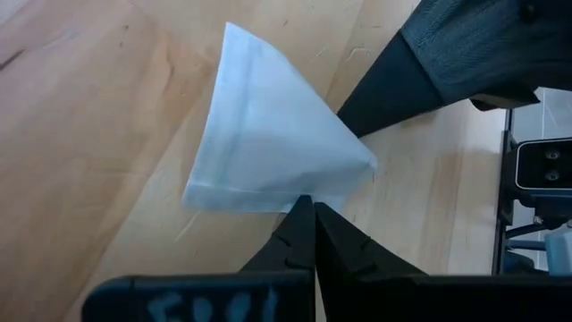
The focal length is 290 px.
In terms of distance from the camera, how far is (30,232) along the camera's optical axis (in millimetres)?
72

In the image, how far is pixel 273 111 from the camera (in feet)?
0.364

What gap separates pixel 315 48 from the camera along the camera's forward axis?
0.130m

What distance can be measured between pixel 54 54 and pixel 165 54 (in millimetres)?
28

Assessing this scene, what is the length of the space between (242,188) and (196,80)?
4.0 centimetres

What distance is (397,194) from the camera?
0.521ft

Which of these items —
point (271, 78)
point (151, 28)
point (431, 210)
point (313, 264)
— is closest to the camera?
point (313, 264)

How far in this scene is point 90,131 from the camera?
79mm

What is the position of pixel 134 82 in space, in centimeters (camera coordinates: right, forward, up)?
(-4.6, 8.5, 2.4)

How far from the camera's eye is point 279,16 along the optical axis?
0.119 meters

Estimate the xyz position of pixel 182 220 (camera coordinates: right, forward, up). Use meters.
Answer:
(-0.034, 0.092, -0.018)

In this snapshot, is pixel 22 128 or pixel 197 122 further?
pixel 197 122

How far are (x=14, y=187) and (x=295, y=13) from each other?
11.3 cm

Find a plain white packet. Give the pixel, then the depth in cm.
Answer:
(267, 142), 10.8 cm

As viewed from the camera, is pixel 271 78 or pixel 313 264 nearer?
pixel 313 264

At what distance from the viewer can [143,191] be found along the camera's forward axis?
8.6 centimetres

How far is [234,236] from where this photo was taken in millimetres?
104

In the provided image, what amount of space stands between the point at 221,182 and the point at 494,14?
0.095m
